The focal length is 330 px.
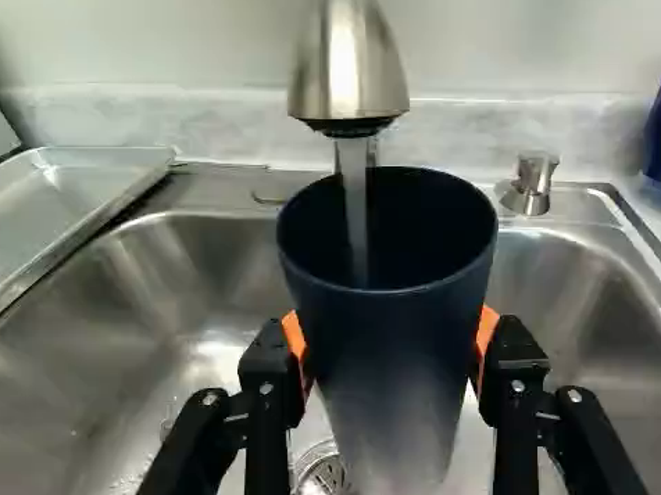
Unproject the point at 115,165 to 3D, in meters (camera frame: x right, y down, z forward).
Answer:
(-0.290, -0.113, 0.509)

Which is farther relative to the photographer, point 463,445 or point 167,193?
point 167,193

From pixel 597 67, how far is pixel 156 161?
1.851ft

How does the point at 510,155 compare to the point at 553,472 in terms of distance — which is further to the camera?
the point at 510,155

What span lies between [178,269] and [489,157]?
0.41m

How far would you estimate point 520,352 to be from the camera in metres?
0.12

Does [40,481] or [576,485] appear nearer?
[576,485]

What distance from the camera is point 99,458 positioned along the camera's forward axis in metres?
0.39

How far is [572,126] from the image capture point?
1.155 feet

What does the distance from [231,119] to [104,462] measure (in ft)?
1.37

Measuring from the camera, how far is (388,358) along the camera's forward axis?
10.8cm

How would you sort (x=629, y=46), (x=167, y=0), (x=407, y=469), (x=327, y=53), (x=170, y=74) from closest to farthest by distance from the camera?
1. (x=327, y=53)
2. (x=407, y=469)
3. (x=629, y=46)
4. (x=167, y=0)
5. (x=170, y=74)

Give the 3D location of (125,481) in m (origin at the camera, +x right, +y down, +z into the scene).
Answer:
(-0.214, 0.249, 0.390)

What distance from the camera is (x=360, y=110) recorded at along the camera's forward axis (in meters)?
0.12

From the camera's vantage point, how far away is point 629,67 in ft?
1.05

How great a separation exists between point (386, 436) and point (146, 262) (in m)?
0.37

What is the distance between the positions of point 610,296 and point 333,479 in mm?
345

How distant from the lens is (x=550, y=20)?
318 millimetres

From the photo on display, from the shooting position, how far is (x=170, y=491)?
0.324 ft

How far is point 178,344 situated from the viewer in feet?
1.56

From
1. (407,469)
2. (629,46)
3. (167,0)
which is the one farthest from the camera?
(167,0)

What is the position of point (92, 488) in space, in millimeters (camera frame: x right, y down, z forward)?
(-240, 247, 379)

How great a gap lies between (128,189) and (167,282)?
11.4cm
